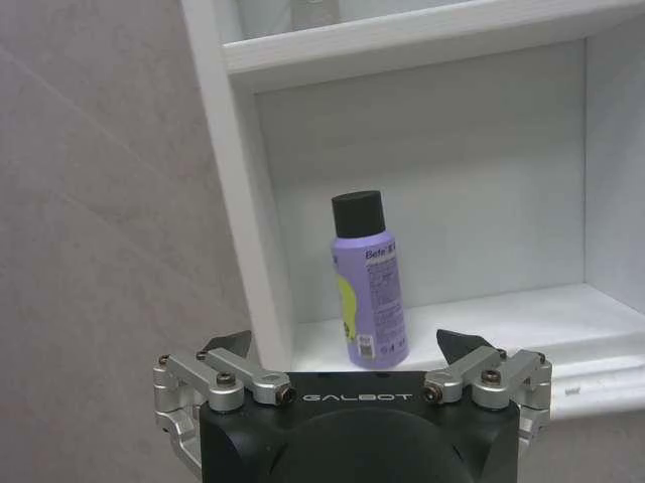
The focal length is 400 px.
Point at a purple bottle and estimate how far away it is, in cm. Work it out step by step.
Position in the image: (368, 287)
Opposite edges: (339, 284), (399, 276)
Size in pixels = sqrt((399 - 339)**2 + (284 - 276)**2) = 61 px
Actual size ~ 4.1 cm
Depth = focal length * actual size / size in pixels = 400 * 4.1 / 61 = 26.9 cm
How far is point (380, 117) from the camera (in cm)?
33.3
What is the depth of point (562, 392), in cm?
26.2
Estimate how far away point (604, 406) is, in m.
0.26
